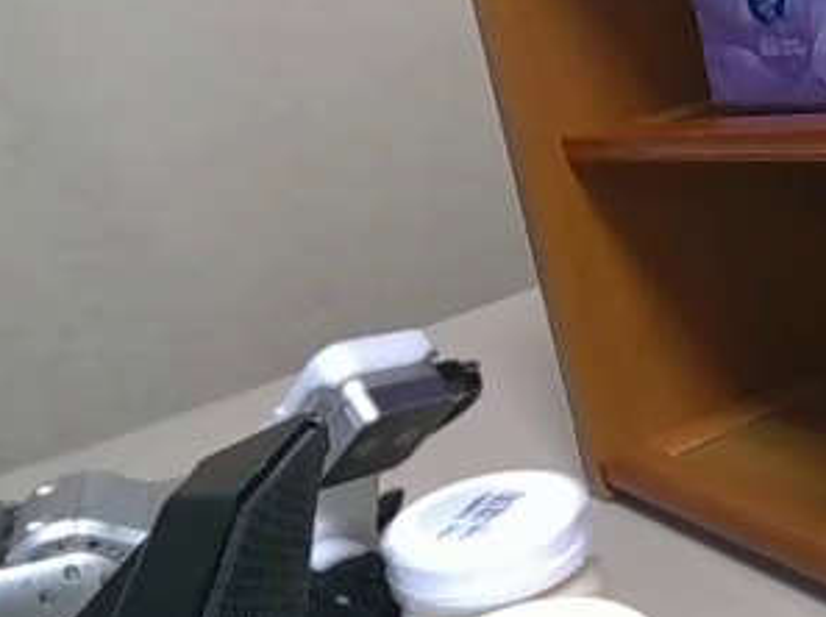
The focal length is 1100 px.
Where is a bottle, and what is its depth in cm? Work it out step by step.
Pixel: (499, 540)
Endpoints: (389, 587), (587, 515)
Size in the image = √((587 - 389)² + (587 - 515)²) = 211 px
Real size ≈ 5.5 cm
Distance = focal length × real size / size in the image = 1100 × 5.5 / 211 = 28.7 cm
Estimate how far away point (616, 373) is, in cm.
46.6
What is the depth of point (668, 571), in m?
0.423
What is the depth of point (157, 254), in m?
1.006
